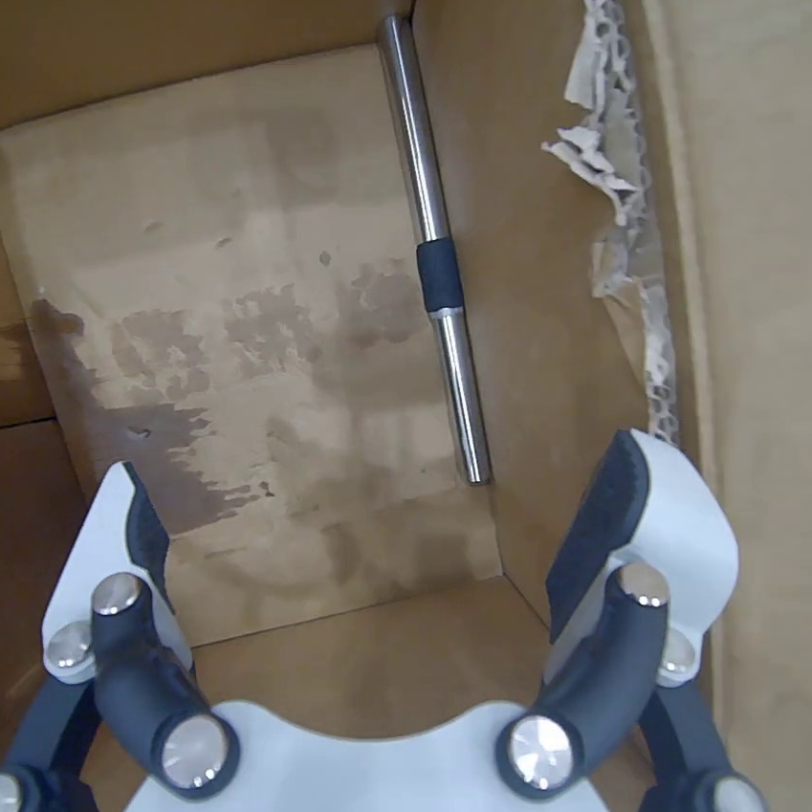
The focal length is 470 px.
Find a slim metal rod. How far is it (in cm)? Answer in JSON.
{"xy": [441, 294], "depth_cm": 22.7}
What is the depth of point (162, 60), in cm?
19.6
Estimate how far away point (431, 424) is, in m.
0.253
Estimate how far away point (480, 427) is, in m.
0.240
